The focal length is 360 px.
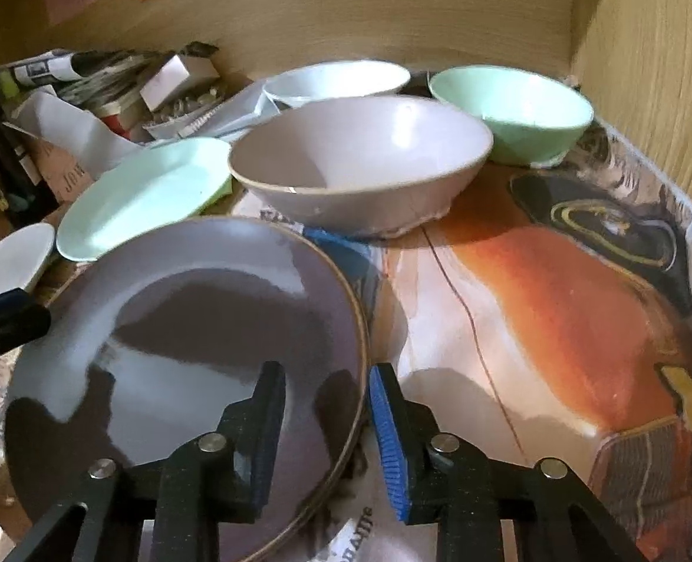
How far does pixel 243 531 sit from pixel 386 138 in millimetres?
257

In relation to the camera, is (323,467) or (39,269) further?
(39,269)

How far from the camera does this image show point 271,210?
0.812ft

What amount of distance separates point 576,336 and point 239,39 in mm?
451

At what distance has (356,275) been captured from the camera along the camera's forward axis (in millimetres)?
192

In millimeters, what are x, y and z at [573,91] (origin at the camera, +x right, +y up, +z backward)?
(211, 173, -252)

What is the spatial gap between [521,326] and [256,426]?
120 millimetres

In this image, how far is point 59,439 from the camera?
5.01 inches

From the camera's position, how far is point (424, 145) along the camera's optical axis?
242 mm

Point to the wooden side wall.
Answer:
(688, 102)

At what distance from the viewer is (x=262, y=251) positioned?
18.4 cm

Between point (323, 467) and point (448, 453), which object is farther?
point (323, 467)

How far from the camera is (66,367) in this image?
154 millimetres

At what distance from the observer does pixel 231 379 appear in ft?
0.489

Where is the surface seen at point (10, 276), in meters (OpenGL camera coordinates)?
(-0.327, 0.006, -0.243)

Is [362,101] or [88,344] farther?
[362,101]

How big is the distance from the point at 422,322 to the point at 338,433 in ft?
0.224

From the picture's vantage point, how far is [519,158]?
0.246m
